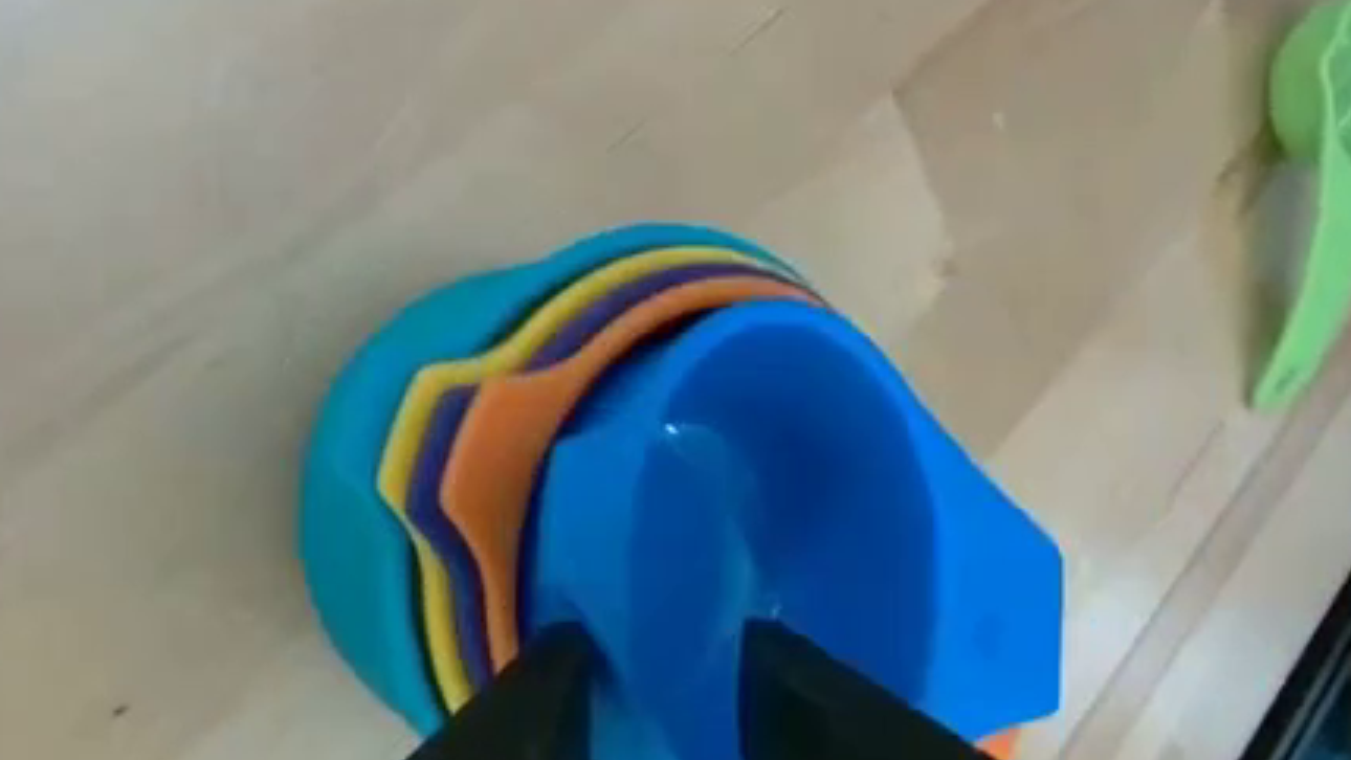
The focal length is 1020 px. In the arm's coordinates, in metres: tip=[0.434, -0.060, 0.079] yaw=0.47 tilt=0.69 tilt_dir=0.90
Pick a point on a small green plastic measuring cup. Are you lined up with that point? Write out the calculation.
Small green plastic measuring cup: pixel (1343, 73)
Spot straight below the gripper: (658, 660)
Gap right in the image ≈ 0.303 m
Gap up in the image ≈ 0.126 m
Image right, in the arm's axes = (cos(yaw), sin(yaw)) = (cos(0.47), sin(0.47)) = (0.892, 0.453)
Image up, in the arm's axes = (-sin(yaw), cos(yaw)) = (-0.453, 0.892)
Move = gap right * image right + gap up * image up = 0.303 * (0.892, 0.453) + 0.126 * (-0.453, 0.892) = (0.213, 0.250) m
New position = tip + move = (0.434, -0.060) + (0.213, 0.250) = (0.647, 0.190) m
Distance to move = sqrt(0.213^2 + 0.250^2) = 0.328 m
Lined up (within 0.02 m)? 0.328 >= 0.02, so no
